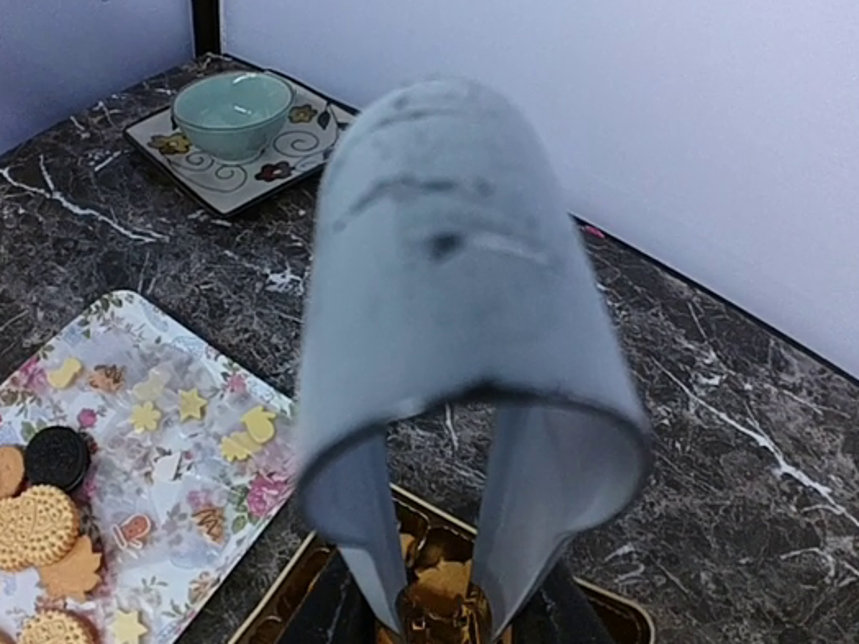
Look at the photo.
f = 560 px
How far do the arm's fingertips sit from the golden cookie seen at x=54, y=641 (cm)? 27.8 centimetres
do i go right to grab the flowered tray seen at x=207, y=505? no
Would a 9 centimetres advance of the TCP along its approach vector fall short of the flowered tray seen at x=207, y=505? yes
